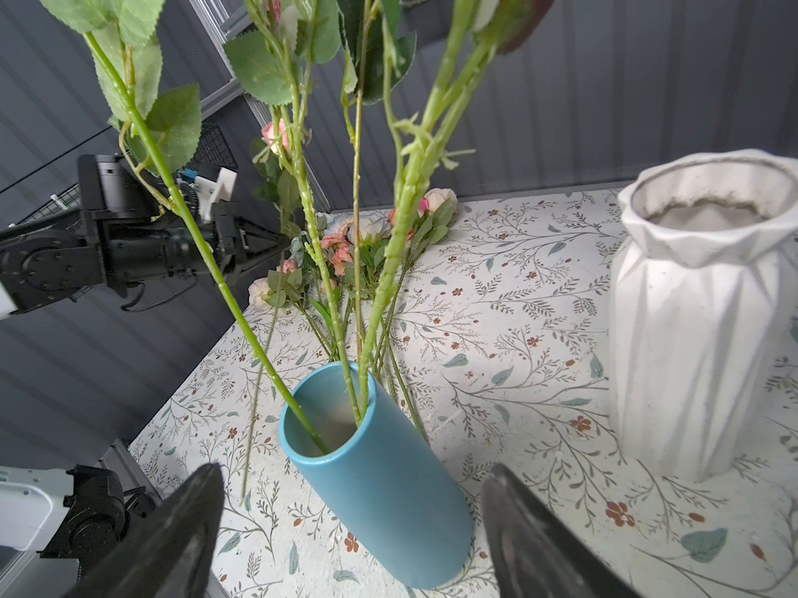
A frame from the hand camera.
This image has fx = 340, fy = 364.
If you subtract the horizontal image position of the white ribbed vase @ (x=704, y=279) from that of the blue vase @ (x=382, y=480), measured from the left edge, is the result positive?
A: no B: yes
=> A
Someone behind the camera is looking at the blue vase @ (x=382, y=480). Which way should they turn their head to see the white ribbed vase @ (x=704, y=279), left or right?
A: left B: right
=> B
